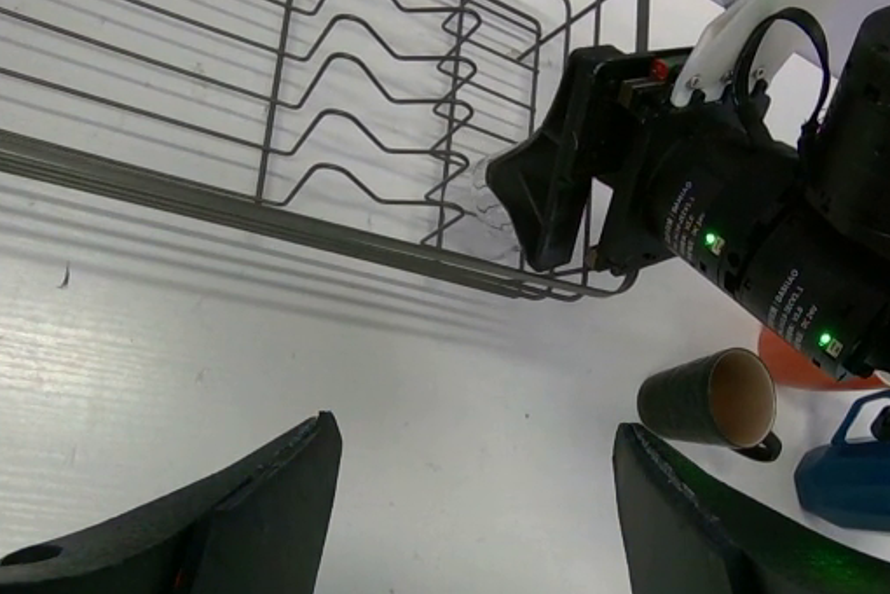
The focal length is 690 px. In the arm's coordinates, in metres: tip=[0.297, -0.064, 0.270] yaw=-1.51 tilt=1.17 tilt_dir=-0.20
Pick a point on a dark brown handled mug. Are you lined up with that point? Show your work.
Dark brown handled mug: at (700, 388)
Where the gripper would land if lowered vertically: (239, 472)
Error right in the picture ≈ 0.270 m
Error up in the picture ≈ 0.063 m
Picture right, in the arm's axes = (cos(yaw), sin(yaw)) = (cos(-1.51), sin(-1.51)) = (0.061, -0.998)
Picture up, in the arm's axes = (-sin(yaw), cos(yaw)) = (0.998, 0.061)
Move = error right · picture right + error up · picture up = 0.270 · (0.061, -0.998) + 0.063 · (0.998, 0.061) = (0.079, -0.266) m
New position = tip + move = (0.297, -0.064) + (0.079, -0.266) = (0.376, -0.330) m
Distance to move = √(0.079² + (-0.266)²) = 0.277 m
Lined up (within 0.02 m)? 0.277 ≥ 0.02, so no
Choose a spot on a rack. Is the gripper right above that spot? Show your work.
Rack: at (308, 88)
Where the gripper would land if lowered vertically: (239, 472)
Error right in the picture ≈ 0.016 m
Error up in the picture ≈ 0.231 m
Picture right, in the arm's axes = (cos(yaw), sin(yaw)) = (cos(-1.51), sin(-1.51)) = (0.061, -0.998)
Picture up, in the arm's axes = (-sin(yaw), cos(yaw)) = (0.998, 0.061)
Move = error right · picture right + error up · picture up = 0.016 · (0.061, -0.998) + 0.231 · (0.998, 0.061) = (0.232, -0.002) m
New position = tip + move = (0.297, -0.064) + (0.232, -0.002) = (0.529, -0.066) m
Distance to move = √(0.232² + (-0.002)²) = 0.232 m
Lined up (within 0.02 m)? 0.232 ≥ 0.02, so no
